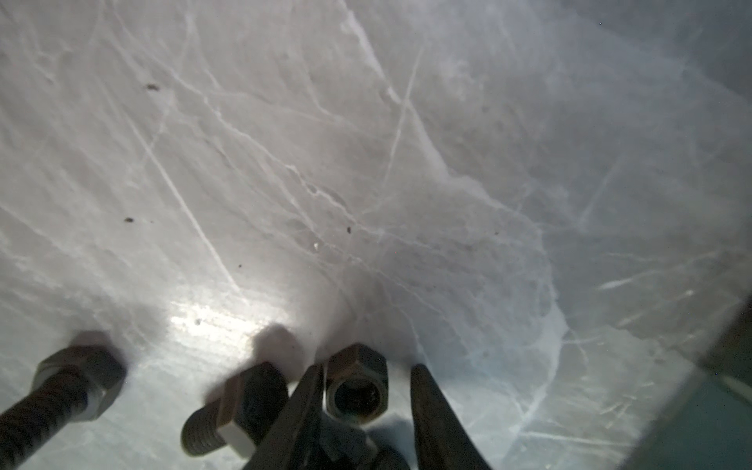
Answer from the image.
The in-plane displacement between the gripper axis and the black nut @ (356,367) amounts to 0.003 meters left and 0.012 meters up.
